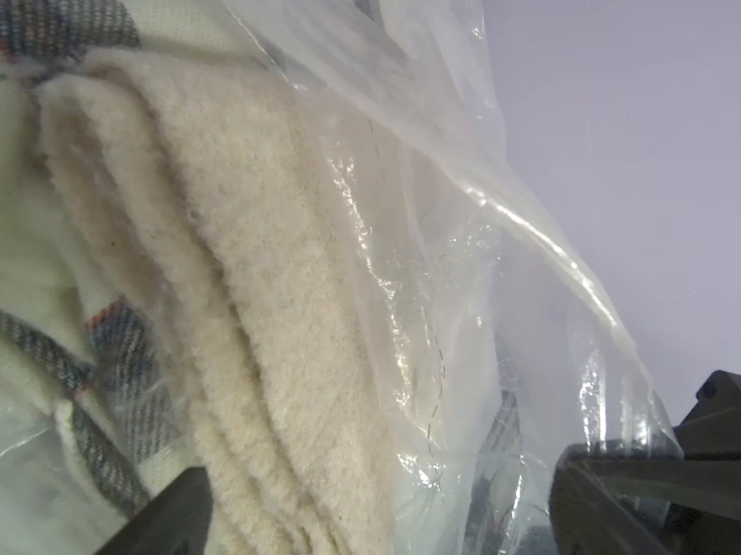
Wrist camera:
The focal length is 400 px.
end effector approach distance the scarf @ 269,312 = 6.5 centimetres
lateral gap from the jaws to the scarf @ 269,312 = Left: 4.6 centimetres
